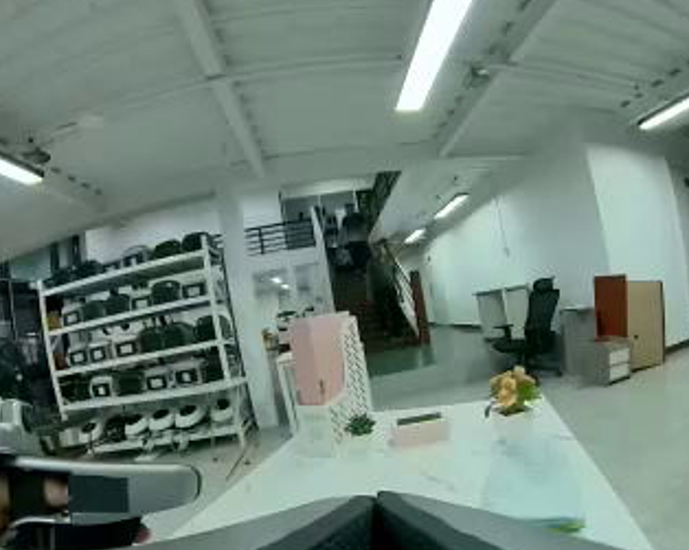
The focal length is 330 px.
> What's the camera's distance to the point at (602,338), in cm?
256.6 centimeters
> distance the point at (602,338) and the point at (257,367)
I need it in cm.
349.3 centimeters
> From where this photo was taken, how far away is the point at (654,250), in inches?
109.2 inches
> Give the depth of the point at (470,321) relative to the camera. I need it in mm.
4399 millimeters
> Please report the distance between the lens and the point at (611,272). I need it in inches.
107.0 inches
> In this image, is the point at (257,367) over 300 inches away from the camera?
no
